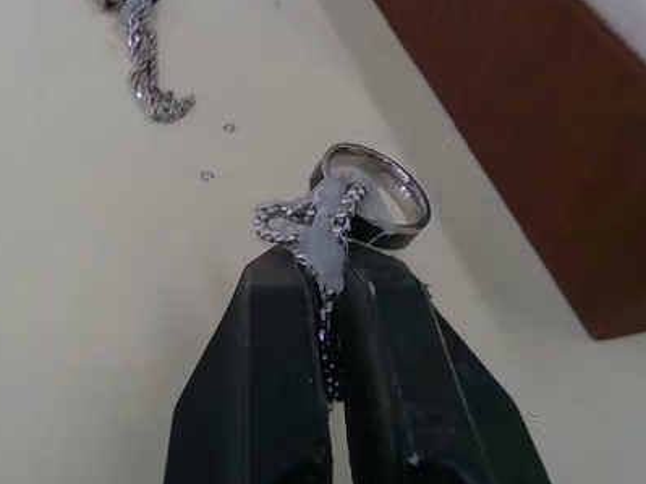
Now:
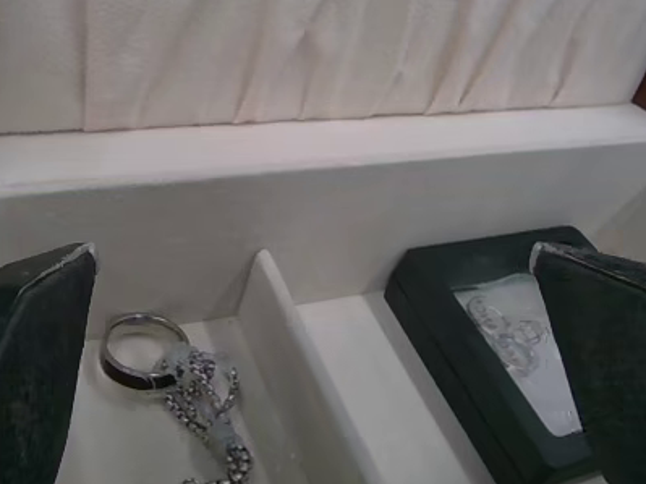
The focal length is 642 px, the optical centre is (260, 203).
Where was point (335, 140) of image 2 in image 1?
out of view
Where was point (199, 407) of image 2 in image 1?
out of view
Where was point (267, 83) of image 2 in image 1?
out of view
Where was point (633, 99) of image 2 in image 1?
out of view
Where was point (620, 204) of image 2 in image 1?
out of view
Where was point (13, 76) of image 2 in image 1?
out of view
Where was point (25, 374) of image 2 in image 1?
on the gripper
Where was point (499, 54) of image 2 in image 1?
out of view
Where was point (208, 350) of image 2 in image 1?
out of view
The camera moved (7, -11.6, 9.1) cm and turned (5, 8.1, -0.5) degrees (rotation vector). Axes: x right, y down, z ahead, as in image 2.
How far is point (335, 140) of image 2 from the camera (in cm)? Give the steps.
In image 1: out of view, so can't triangulate
Depth ≈ 17.2 cm
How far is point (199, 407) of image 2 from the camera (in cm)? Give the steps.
In image 1: out of view, so can't triangulate
Depth ≈ 15.7 cm
